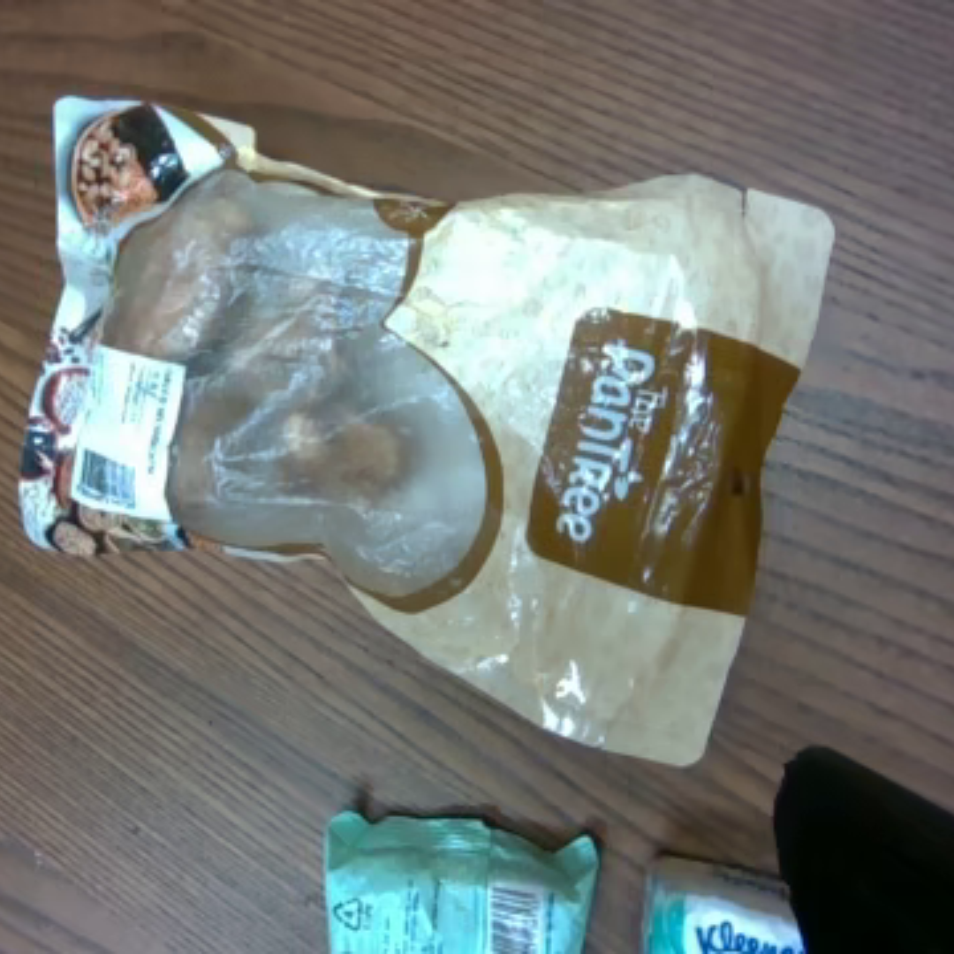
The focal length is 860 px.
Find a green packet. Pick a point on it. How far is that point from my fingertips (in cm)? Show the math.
Where the fingertips would meet: pixel (364, 789), depth: about 9.5 cm
Green packet: pixel (446, 886), depth: about 24.7 cm
Forward = object depth - fingertip depth = 24.7 - 9.5 = 15.2 cm
Right of the fingertips: about 2.3 cm
Down from the fingertips: about 8.4 cm
Straight-line distance = sqrt(forward^2 + right^2 + down^2) = sqrt(15.2^2 + 2.3^2 + 8.4^2) = 17.5 cm
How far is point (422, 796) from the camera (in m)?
0.269
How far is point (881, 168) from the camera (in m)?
0.231
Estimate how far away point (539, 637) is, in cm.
23.0
